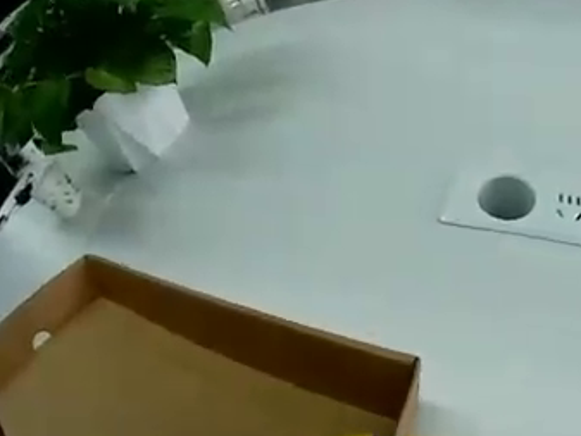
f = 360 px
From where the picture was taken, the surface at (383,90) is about 368 mm away.
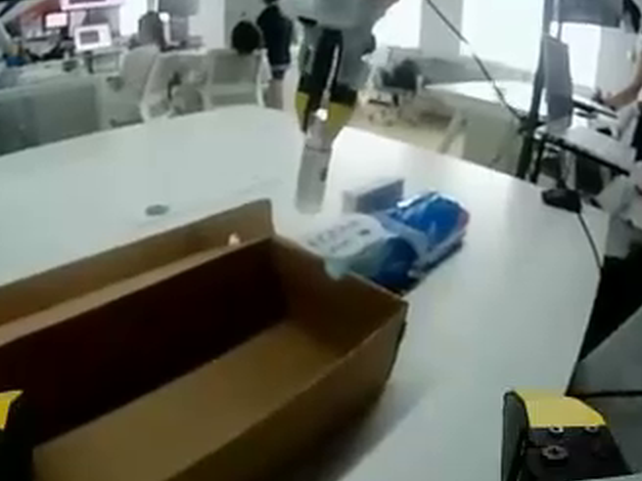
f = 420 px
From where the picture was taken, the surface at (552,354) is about 393 mm away.
